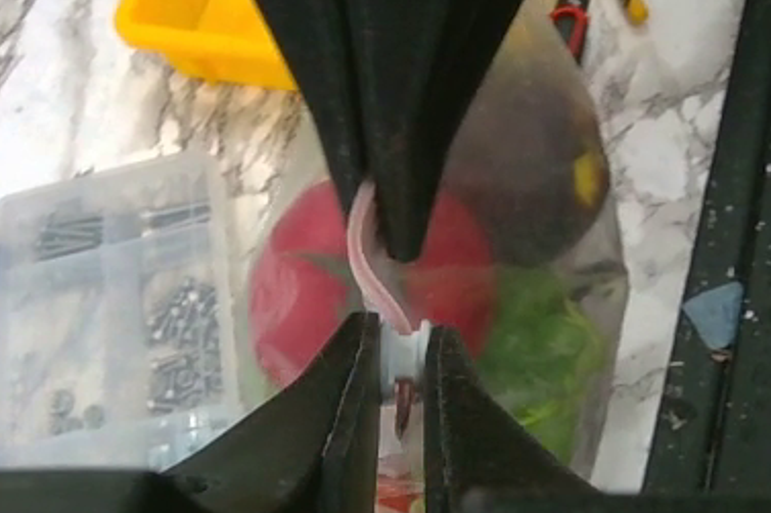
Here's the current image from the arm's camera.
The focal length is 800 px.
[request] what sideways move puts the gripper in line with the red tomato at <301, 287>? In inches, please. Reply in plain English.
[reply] It comes to 1.2 inches to the left.
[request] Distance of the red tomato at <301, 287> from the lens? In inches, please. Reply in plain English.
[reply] That's 9.1 inches.
